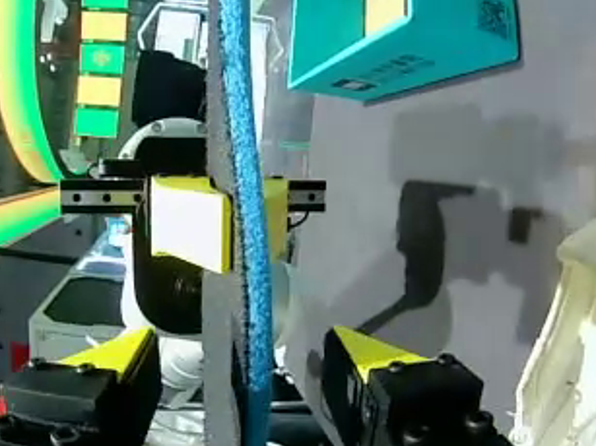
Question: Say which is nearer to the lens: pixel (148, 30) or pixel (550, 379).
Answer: Comparing how far pixel (148, 30) and pixel (550, 379) are from the camera, the nearer is pixel (550, 379).

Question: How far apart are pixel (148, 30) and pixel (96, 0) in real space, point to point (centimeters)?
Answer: The vector from pixel (148, 30) to pixel (96, 0) has a length of 125.5 cm.

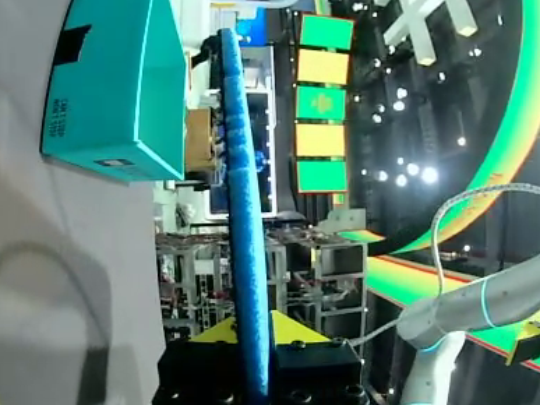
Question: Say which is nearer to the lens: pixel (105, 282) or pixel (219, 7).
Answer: Comparing how far pixel (105, 282) and pixel (219, 7) are from the camera, the nearer is pixel (105, 282).

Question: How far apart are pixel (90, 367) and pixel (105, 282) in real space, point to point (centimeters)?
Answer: The vector from pixel (90, 367) to pixel (105, 282) has a length of 17.5 cm.

